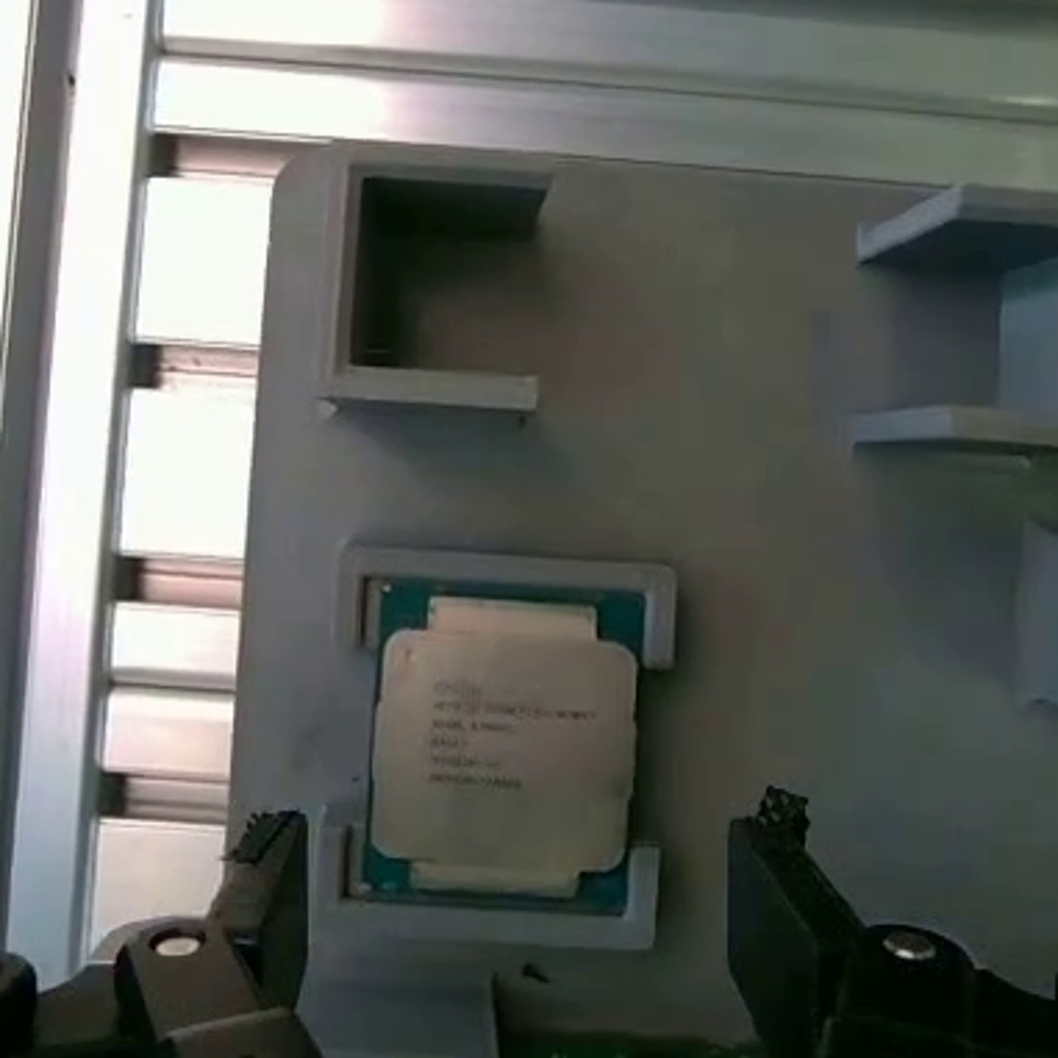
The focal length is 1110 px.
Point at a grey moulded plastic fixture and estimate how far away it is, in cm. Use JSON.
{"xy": [1026, 301], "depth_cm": 19.2}
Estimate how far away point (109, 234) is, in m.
0.207
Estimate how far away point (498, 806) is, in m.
0.182
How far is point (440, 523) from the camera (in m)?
0.200
